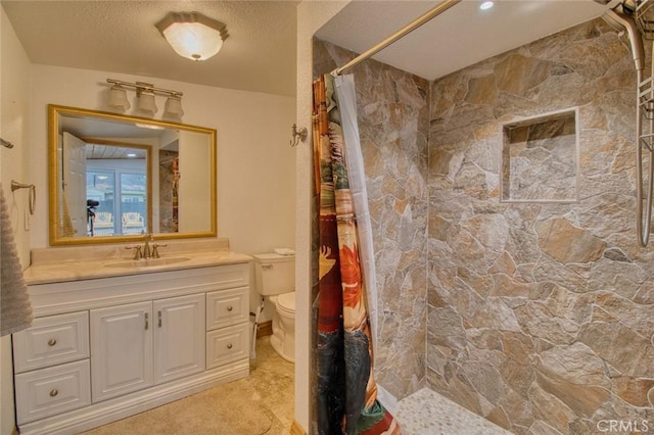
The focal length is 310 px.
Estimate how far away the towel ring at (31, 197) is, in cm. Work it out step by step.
Edges: (31, 183), (31, 215)
Physical span ≈ 19.4 cm
Span in the image = 215 - 183 = 32 px
Distance from the camera = focal length · physical span / span in the image = 310 · 19.4 / 32 = 187.9 cm
